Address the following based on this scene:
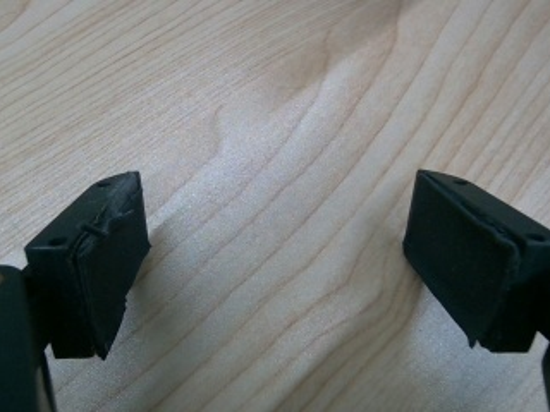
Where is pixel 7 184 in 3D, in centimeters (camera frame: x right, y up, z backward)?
(-8.4, 0.7, -11.1)

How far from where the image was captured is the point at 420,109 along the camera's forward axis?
0.131 meters

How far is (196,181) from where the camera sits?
0.116 metres

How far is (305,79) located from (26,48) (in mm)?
104

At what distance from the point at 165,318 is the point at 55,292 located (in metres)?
0.040

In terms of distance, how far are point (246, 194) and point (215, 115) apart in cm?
3.2

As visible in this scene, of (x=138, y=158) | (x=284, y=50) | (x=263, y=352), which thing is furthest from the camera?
(x=284, y=50)

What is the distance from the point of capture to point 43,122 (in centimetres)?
12.1

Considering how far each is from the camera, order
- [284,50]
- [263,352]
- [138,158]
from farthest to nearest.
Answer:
[284,50] > [138,158] > [263,352]

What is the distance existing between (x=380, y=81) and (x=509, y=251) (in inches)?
3.41

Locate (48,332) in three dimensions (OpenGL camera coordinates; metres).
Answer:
(-0.041, -0.023, -0.065)

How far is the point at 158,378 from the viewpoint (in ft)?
0.305

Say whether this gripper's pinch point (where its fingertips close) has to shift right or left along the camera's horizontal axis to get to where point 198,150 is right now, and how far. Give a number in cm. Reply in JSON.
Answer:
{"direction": "left", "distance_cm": 2.3}

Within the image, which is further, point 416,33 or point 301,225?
point 416,33

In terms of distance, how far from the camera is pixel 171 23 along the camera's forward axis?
141mm

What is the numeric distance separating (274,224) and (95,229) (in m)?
0.055

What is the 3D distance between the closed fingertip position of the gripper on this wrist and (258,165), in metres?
0.015

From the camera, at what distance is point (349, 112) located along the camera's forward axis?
0.129 m

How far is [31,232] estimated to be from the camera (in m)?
0.106

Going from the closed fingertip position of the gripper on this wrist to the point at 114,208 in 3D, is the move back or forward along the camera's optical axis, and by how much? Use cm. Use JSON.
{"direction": "back", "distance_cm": 3.1}

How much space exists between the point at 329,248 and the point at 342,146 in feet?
0.115

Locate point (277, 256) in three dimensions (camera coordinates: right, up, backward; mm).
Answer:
(1, -15, -108)

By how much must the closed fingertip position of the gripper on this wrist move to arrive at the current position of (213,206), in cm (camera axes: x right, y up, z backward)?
(-1.7, -0.5, -0.5)

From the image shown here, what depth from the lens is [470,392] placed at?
9.6 centimetres

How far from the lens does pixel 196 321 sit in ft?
0.325

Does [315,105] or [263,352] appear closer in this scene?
[263,352]
